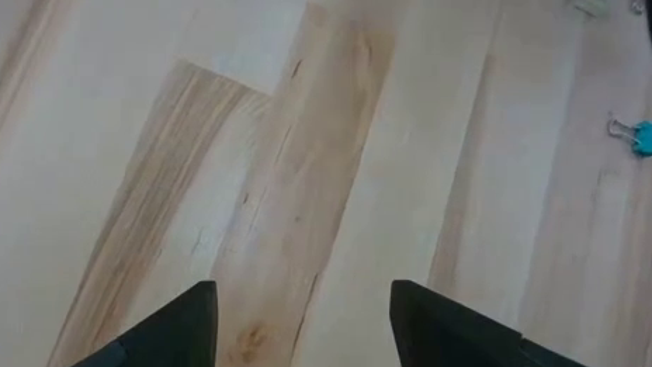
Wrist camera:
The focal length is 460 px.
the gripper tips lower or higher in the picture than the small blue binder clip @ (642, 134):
Lower.
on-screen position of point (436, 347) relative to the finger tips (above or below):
Below.
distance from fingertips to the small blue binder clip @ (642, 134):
21.7 cm.
